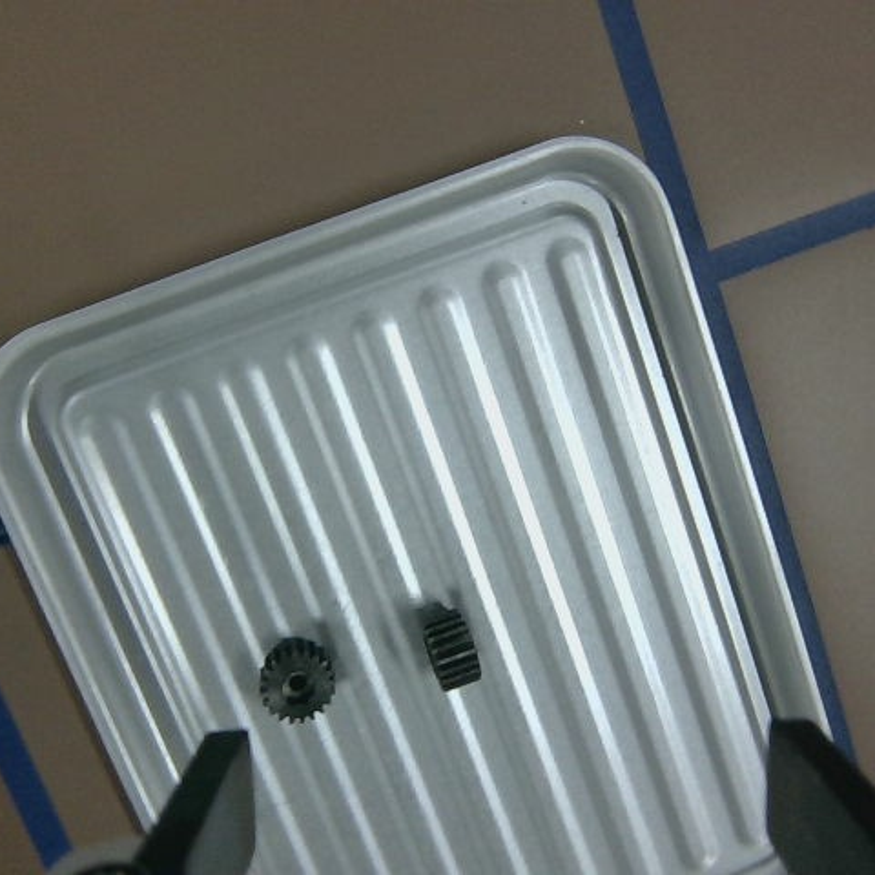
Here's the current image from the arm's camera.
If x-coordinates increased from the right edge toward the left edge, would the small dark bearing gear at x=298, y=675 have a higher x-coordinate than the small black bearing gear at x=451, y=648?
Yes.
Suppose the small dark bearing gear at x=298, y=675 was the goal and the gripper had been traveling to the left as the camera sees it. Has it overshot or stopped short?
Stopped short.
